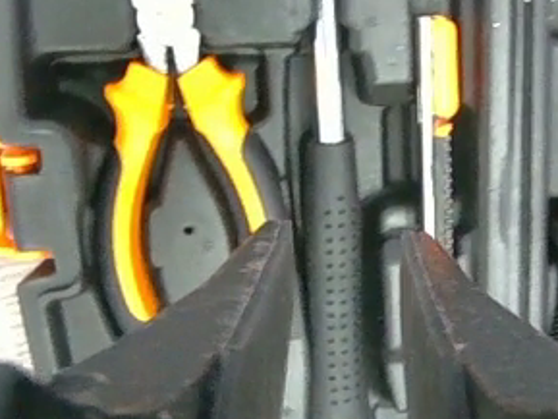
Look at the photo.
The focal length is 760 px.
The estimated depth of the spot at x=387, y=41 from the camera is 22.0 cm.
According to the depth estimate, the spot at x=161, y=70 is 22.1 cm from the camera.
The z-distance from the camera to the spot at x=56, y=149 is 21.5 cm.
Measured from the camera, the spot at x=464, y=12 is 21.9 cm away.
